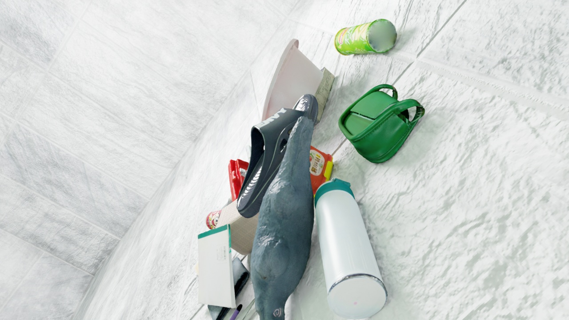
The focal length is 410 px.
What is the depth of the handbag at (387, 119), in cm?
66.6
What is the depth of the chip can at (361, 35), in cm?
96.4
